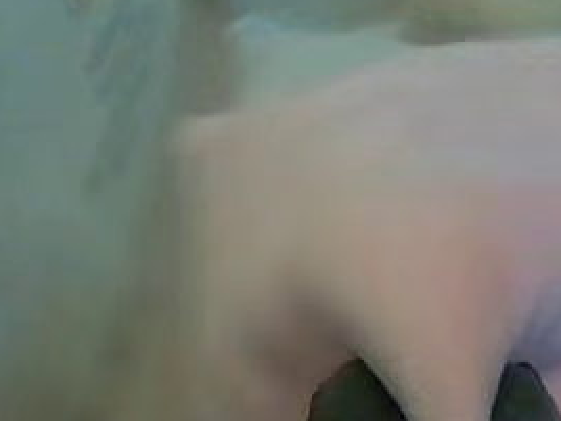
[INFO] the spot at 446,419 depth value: 6.9 centimeters
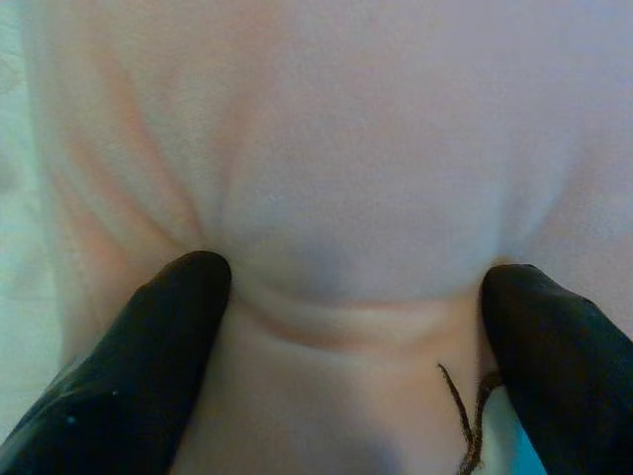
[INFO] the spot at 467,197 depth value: 8.1 centimeters
